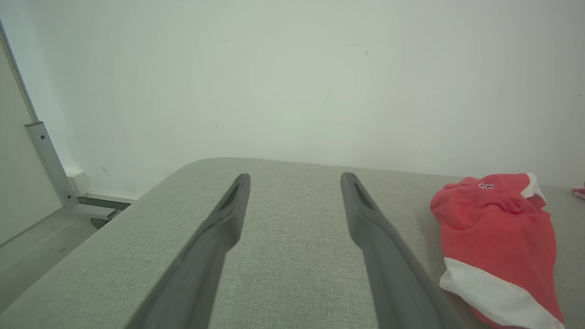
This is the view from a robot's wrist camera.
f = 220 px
> What's the 3D distance the surface at (x=355, y=136) to the surface at (x=180, y=101)? Answer in a sentence.
The distance from the surface at (x=355, y=136) to the surface at (x=180, y=101) is 0.540 m.
> i need the depth for the surface at (x=143, y=66)
Answer in a sentence.
The range from the camera to the surface at (x=143, y=66) is 0.636 m.
> Looking at this photo, is the surface at (x=355, y=136) or the surface at (x=385, y=188) farther from where the picture was taken? Answer in a sentence.
Of the pair the surface at (x=355, y=136) and the surface at (x=385, y=188), the one farther out is the surface at (x=355, y=136).
> Depth check: which is nearer the camera, the surface at (x=105, y=291) or the surface at (x=527, y=98)? Answer in a sentence.
From the camera's viewpoint, the closer of the surface at (x=105, y=291) and the surface at (x=527, y=98) is the surface at (x=105, y=291).
> Depth ordering question: the surface at (x=477, y=50) in front of the surface at (x=180, y=101) relative to the camera?
Yep
> Measure how far the surface at (x=477, y=50) and the surface at (x=385, y=188) are from each other. Answer in a sentence.
The estimated distance from the surface at (x=385, y=188) to the surface at (x=477, y=50) is 0.447 m.
